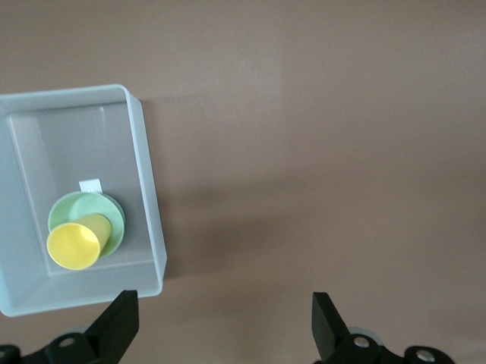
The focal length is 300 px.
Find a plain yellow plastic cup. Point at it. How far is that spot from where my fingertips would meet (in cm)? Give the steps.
Where the fingertips would meet: at (226, 296), depth ≈ 16.4 cm
Plain yellow plastic cup: at (77, 242), depth ≈ 46.1 cm
Ahead = object depth - fingertip depth = 46.1 - 16.4 = 29.7 cm
Right of the fingertips ≈ -25.5 cm
Down from the fingertips ≈ 2.8 cm
Total distance = √(ahead² + right² + down²) = √(29.7² + (-25.5)² + 2.8²) = 39.2 cm
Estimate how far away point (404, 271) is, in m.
0.611
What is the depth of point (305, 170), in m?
0.551
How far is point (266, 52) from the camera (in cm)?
50.4
